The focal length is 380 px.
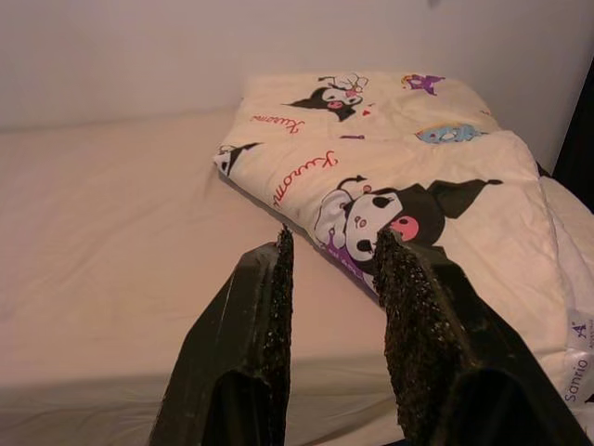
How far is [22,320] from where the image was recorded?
0.573m

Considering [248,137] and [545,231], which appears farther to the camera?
[248,137]

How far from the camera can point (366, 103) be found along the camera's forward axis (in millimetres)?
960

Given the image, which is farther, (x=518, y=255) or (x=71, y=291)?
(x=71, y=291)

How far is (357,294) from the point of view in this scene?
0.530 metres

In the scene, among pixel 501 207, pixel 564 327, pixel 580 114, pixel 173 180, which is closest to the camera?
pixel 564 327

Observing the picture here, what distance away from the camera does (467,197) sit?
49.0 centimetres

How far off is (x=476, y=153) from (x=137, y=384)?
1.881 ft

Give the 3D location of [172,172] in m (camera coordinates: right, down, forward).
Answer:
(-0.281, -0.107, 0.874)

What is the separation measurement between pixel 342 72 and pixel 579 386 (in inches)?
36.73

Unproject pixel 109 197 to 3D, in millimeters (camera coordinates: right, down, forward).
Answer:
(-406, -47, 834)

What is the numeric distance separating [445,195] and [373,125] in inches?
15.81

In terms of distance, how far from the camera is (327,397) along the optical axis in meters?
0.495

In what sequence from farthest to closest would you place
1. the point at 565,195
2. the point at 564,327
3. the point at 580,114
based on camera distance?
the point at 580,114, the point at 565,195, the point at 564,327

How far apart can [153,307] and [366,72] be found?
85.6 centimetres

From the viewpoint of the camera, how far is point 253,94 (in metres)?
1.075

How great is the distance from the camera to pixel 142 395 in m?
0.503

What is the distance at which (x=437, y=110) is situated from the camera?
35.42 inches

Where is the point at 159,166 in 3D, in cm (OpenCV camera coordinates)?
(-32.0, -12.4, 90.1)

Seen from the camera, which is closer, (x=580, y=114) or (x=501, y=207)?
(x=501, y=207)

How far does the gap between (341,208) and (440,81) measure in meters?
0.676

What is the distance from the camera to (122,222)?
0.758m

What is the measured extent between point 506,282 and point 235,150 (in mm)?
530
